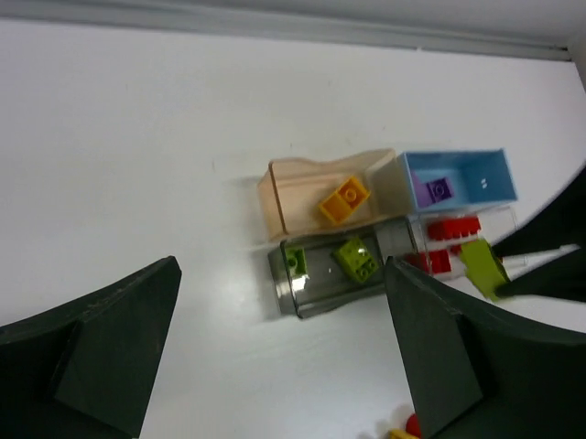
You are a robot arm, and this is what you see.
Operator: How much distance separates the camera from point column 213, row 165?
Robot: Roughly 16.4 inches
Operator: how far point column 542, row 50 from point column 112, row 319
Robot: Roughly 34.9 inches
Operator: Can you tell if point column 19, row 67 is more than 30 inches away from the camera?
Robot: No
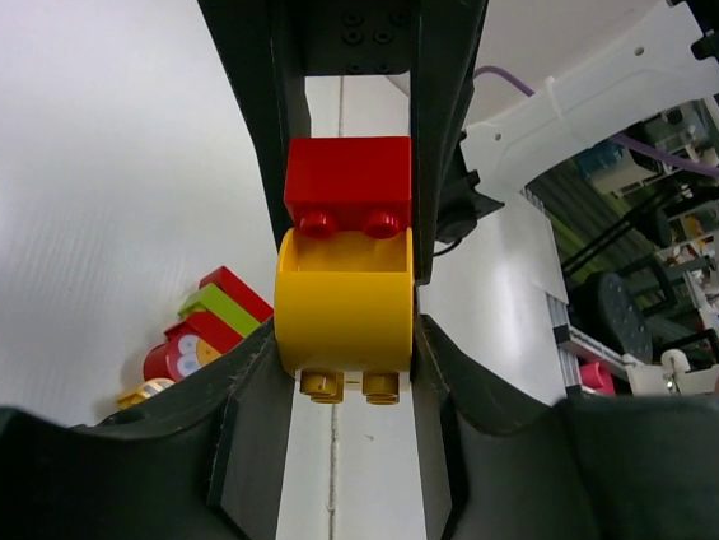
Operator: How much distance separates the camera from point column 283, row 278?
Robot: Roughly 4.7 inches
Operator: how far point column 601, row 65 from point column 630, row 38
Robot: Roughly 1.0 inches
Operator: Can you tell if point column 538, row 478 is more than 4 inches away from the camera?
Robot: No
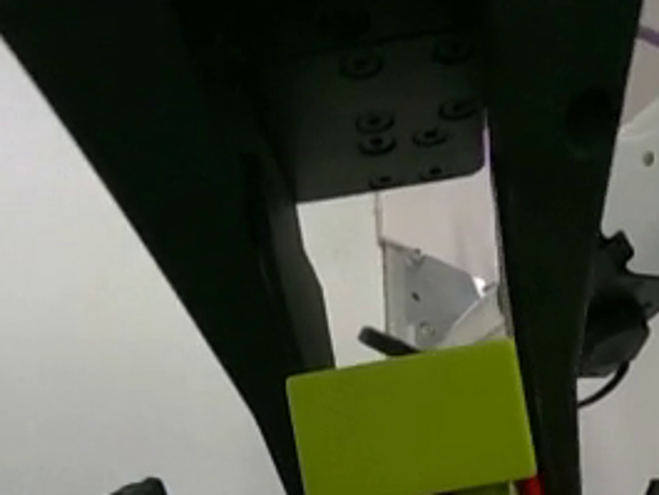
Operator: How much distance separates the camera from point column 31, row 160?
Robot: Roughly 20.1 inches
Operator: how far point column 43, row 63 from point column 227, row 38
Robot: Roughly 1.3 inches
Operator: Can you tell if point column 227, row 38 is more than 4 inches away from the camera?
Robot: Yes
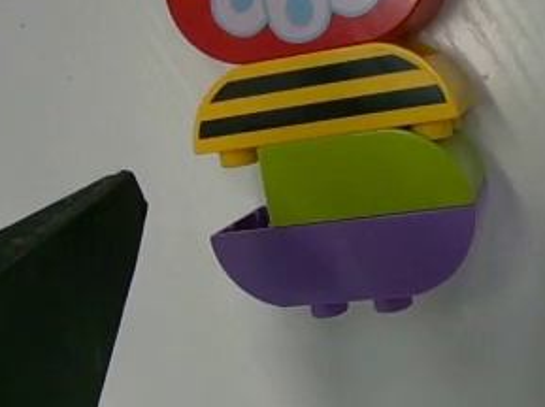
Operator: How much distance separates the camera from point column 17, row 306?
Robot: Roughly 4.4 inches
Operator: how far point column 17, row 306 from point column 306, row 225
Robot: Roughly 2.9 inches
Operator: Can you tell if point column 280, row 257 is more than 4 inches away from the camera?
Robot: Yes
